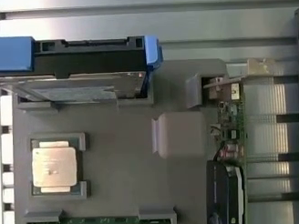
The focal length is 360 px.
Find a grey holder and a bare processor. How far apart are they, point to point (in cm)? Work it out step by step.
Grey holder: at (124, 189), depth ≈ 35.6 cm
Bare processor: at (53, 168), depth ≈ 34.7 cm
Gap across the image ≈ 7.2 cm
Depth gap = 35.6 − 34.7 = 0.9 cm
Distance = √(gap across the image² + depth gap²) = √(7.2² + 0.9²) = 7.3 cm
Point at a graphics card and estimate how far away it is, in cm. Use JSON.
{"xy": [228, 215], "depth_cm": 28.2}
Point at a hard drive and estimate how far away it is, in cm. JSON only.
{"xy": [64, 75], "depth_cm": 21.4}
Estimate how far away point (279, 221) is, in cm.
36.0
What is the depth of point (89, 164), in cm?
35.9
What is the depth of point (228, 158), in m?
0.302
